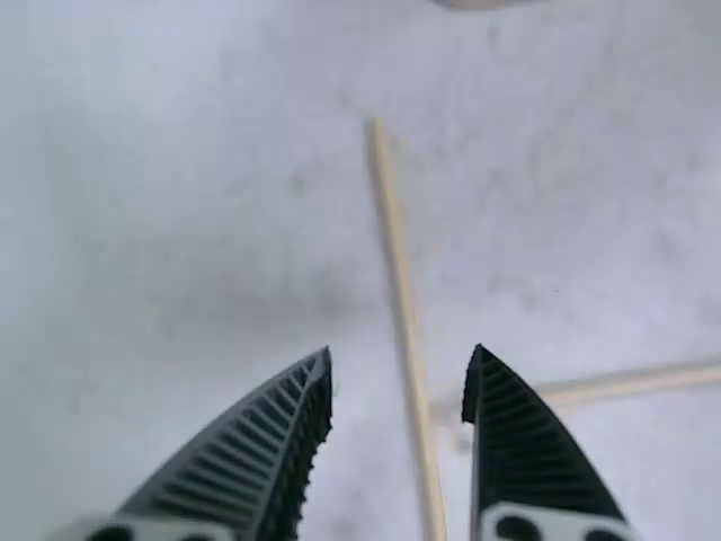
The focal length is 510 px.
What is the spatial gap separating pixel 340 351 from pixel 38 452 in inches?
5.51

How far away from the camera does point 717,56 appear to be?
0.509 ft

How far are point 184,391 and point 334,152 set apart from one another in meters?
0.107

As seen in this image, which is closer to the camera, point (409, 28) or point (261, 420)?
point (261, 420)

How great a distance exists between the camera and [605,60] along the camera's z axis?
16.1cm

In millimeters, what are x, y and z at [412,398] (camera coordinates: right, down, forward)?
(19, 45, 180)

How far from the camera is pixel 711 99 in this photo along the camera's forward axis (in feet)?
0.512

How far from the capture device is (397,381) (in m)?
0.180

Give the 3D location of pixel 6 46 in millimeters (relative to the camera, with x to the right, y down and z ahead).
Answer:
(-145, -92, 208)

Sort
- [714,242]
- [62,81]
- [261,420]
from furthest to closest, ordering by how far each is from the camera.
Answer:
[62,81]
[714,242]
[261,420]

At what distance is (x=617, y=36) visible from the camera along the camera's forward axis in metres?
0.159

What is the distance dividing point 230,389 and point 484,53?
0.152m

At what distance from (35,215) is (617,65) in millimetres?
222

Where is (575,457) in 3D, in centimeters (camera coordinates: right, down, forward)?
(3.8, 3.3, 9.0)

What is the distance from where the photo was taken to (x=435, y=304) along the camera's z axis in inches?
6.97

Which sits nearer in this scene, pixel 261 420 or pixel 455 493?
pixel 261 420

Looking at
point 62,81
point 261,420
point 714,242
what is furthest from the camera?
point 62,81

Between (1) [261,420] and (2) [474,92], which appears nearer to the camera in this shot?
(1) [261,420]

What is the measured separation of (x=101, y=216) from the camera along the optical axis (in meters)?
0.203

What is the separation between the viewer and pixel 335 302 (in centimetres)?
18.6

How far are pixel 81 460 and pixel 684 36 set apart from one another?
10.46 inches

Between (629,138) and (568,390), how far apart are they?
0.084 meters

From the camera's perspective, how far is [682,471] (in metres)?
0.168
